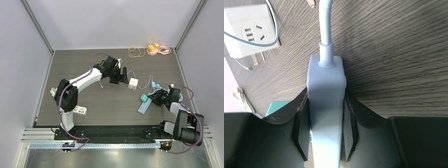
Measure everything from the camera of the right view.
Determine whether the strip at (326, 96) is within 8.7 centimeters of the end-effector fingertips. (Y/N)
Y
